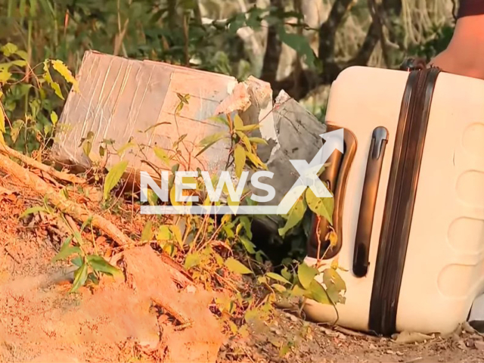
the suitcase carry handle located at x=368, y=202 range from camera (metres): 1.359
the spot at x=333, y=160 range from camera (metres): 1.389
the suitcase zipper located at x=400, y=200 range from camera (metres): 1.347
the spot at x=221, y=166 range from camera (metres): 1.510
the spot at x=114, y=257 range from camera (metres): 1.316
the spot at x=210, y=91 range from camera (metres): 1.576
